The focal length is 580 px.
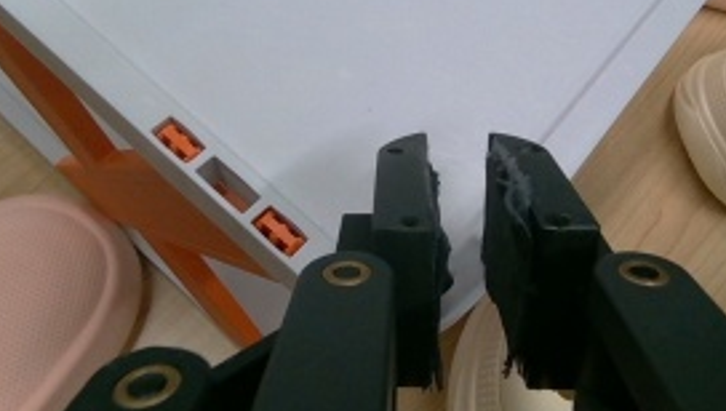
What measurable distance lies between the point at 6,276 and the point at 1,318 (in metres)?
0.016

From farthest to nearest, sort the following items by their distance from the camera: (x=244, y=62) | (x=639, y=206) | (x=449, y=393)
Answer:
(x=639, y=206) > (x=449, y=393) > (x=244, y=62)

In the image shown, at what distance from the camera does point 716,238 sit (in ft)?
1.032

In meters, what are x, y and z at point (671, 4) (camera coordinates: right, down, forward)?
(0.078, -0.051, 0.139)

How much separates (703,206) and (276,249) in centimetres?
31.3

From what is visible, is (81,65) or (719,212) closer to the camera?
(81,65)

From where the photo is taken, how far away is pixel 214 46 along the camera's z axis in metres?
0.106

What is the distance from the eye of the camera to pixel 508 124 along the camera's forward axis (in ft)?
0.364

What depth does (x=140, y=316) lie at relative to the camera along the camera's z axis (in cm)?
26.3

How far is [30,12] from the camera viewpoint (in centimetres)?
11.3

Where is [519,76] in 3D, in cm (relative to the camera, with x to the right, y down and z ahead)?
(3.3, -2.7, 11.8)

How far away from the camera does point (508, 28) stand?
12.5cm

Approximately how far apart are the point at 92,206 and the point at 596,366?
23.6 centimetres

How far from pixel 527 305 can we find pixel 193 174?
6.3 centimetres

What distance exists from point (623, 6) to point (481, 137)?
2.48 inches

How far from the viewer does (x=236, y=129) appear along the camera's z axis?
0.104 m

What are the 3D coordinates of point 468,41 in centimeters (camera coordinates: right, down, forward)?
(2.3, -3.5, 12.1)

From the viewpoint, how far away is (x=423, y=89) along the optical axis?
11.1 cm

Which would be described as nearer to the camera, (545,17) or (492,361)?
(545,17)

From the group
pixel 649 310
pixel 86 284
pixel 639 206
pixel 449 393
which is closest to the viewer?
pixel 649 310

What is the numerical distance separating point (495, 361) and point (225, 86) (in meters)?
0.209

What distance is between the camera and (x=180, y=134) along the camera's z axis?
111 mm

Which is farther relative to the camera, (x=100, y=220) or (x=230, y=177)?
(x=100, y=220)
